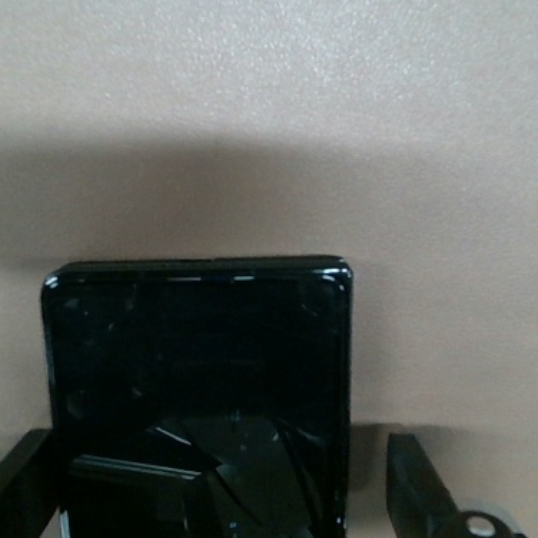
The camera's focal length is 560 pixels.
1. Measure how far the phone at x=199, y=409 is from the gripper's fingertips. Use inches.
About 1.7 in.
